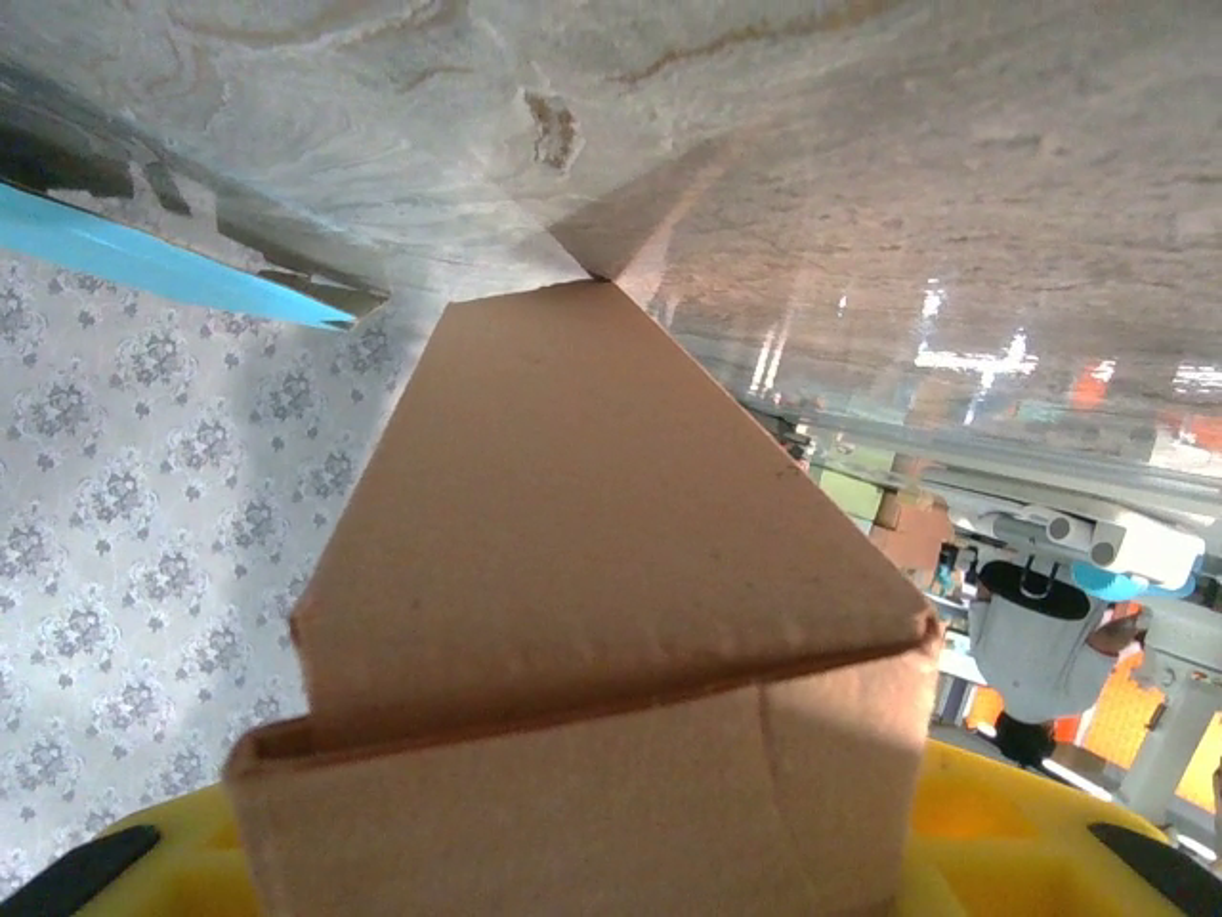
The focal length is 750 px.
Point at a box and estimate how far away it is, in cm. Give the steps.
Location: (592, 633)
Edge pixels: (302, 598), (925, 598)
Size in the image = 925 − 302 = 623 px
Actual size ≈ 4.5 cm
Distance = focal length × actual size / size in the image = 750 × 4.5 / 623 = 5.4 cm
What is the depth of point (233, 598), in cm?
72.2
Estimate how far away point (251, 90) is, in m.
0.113
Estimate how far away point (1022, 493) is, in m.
0.325
